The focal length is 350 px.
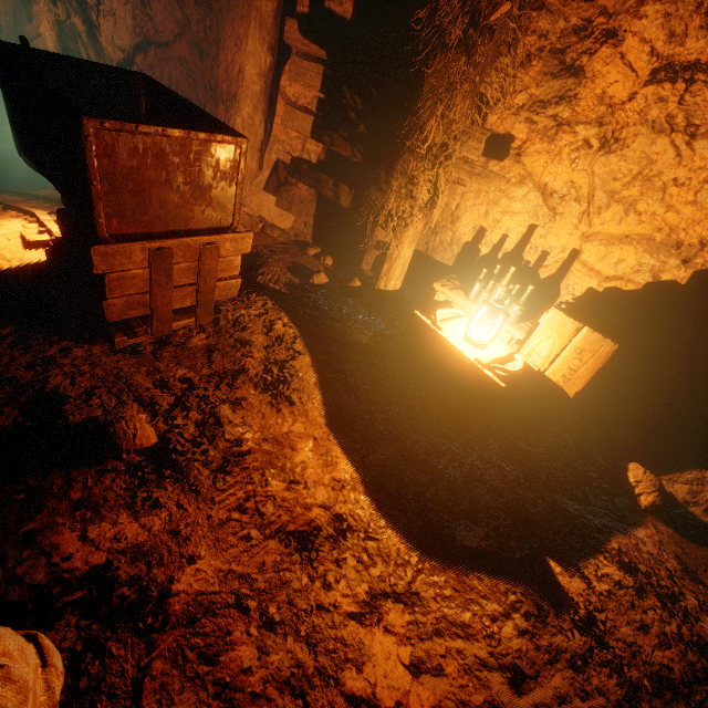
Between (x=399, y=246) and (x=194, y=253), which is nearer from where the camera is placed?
(x=194, y=253)

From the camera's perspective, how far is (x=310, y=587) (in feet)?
6.35

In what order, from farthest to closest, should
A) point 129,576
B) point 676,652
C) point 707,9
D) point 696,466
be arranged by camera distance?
1. point 696,466
2. point 707,9
3. point 676,652
4. point 129,576

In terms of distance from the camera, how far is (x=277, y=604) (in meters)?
1.83

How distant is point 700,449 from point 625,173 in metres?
2.47

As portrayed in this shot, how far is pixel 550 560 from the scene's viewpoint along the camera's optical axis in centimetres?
226

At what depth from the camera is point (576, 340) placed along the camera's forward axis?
3.00m

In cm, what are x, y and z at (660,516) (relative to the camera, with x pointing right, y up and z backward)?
(256, -135, -295)

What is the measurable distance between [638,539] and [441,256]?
3341 millimetres

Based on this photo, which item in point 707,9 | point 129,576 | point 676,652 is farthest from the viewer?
point 707,9

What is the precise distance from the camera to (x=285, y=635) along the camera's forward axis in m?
1.73

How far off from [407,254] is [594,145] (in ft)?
6.12

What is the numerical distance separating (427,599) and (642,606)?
1.36m

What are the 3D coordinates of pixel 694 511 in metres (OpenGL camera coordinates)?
(2.95, -1.37, -3.07)

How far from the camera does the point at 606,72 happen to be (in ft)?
8.74

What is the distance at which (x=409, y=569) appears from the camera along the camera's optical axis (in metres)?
2.15

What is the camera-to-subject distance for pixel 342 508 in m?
2.34

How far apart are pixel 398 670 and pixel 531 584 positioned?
36.2 inches

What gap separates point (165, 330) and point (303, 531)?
1.93 m

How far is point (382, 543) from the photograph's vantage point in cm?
224

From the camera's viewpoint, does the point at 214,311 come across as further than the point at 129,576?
Yes

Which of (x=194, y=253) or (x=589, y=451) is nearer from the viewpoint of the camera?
(x=194, y=253)

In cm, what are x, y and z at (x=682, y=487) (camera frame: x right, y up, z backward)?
(288, -117, -311)
